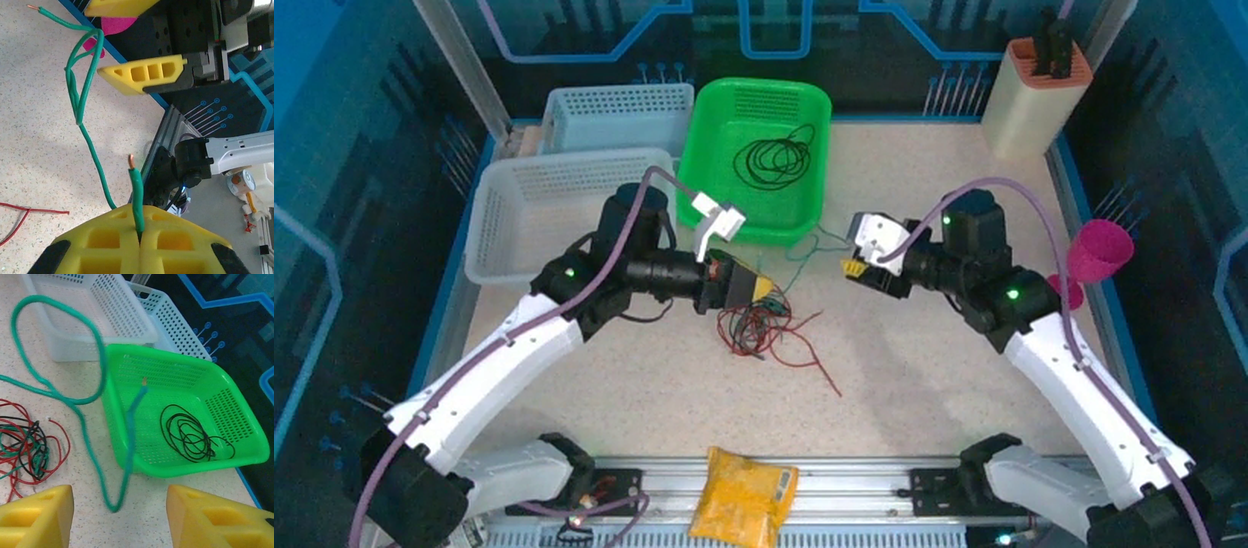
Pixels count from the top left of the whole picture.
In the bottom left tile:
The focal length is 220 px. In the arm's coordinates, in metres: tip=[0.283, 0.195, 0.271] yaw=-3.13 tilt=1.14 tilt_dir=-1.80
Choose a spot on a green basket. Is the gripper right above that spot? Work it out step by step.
Green basket: pixel (178, 471)
Spot straight below the gripper: (25, 547)
Gap right in the picture ≈ 0.182 m
Gap up in the picture ≈ 0.098 m
Picture right, in the arm's axes = (cos(yaw), sin(yaw)) = (cos(-3.13), sin(-3.13)) = (-1.000, -0.012)
Picture up, in the arm's axes = (-sin(yaw), cos(yaw)) = (0.012, -1.000)
Move = gap right × picture right + gap up × picture up = 0.182 × (-1.000, -0.012) + 0.098 × (0.012, -1.000) = (-0.181, -0.100) m
Target = tip + move = (0.283, 0.195) + (-0.181, -0.100) = (0.102, 0.095) m
Length of the move = √((-0.181)² + (-0.100)²) = 0.207 m
Lined up (within 0.02 m)? 0.207 ≥ 0.02, so no
